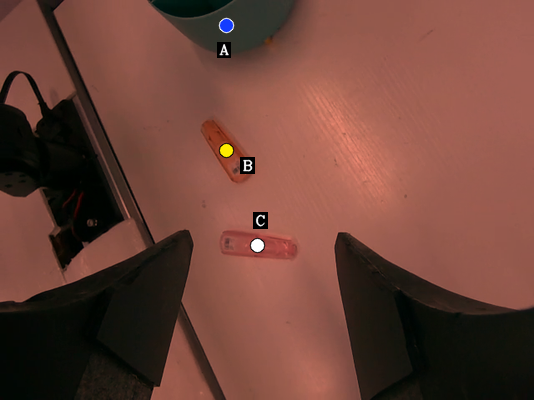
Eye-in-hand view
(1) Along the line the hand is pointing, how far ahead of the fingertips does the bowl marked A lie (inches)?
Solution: 9.6
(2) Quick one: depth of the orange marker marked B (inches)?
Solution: 14.6
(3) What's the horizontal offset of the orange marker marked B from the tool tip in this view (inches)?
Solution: left 2.0
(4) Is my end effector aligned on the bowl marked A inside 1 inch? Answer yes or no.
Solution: No
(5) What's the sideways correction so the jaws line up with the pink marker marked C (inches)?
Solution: left 0.5
